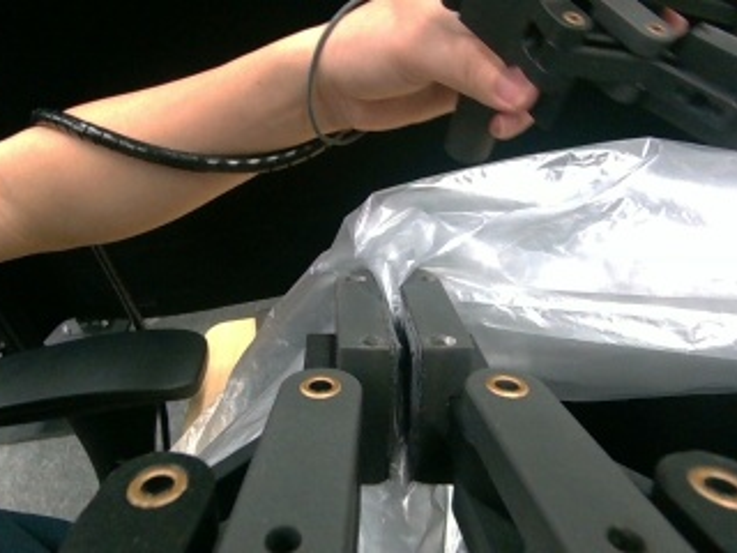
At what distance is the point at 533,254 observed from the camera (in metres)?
0.130

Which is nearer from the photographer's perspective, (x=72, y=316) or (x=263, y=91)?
(x=263, y=91)

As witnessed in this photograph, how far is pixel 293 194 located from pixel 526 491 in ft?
4.025

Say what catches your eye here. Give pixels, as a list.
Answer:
- bag (650, 243)

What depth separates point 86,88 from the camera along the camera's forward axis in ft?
3.441

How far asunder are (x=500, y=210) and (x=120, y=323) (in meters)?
1.551

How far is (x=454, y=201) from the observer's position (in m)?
0.142

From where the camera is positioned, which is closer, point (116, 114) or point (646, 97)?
point (646, 97)

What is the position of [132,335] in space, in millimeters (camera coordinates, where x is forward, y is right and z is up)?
(502, -243, -60)

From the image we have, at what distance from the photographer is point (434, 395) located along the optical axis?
3.18 inches

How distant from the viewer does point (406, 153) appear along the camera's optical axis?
1184mm

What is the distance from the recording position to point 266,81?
0.259 m

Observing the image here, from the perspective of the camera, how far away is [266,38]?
1022 millimetres

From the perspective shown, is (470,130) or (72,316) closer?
(470,130)

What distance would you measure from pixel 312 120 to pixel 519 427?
0.763ft

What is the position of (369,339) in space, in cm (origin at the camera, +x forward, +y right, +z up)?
(8.3, 0.0, -1.0)

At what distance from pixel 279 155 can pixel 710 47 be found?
0.214m

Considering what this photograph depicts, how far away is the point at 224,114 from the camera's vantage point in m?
0.273
